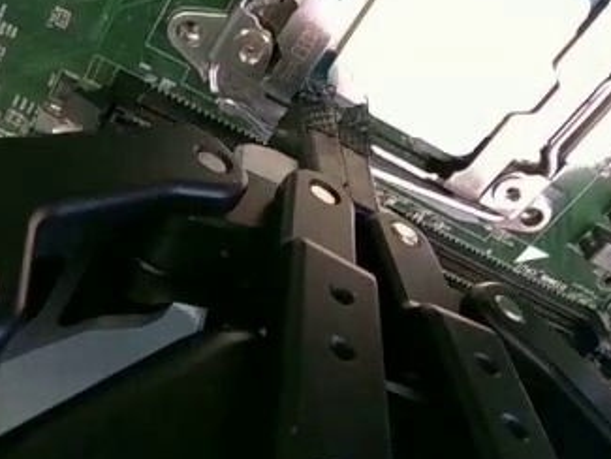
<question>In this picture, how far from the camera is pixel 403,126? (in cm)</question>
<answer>16.3 cm</answer>
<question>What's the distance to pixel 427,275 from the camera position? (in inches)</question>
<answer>4.6 in</answer>
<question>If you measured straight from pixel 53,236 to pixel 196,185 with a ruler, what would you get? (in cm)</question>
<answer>2.4 cm</answer>
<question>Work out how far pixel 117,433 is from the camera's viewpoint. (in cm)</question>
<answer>6.8 cm</answer>
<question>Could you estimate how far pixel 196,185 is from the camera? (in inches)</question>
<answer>4.1 in</answer>
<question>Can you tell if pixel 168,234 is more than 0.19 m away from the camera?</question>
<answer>no</answer>
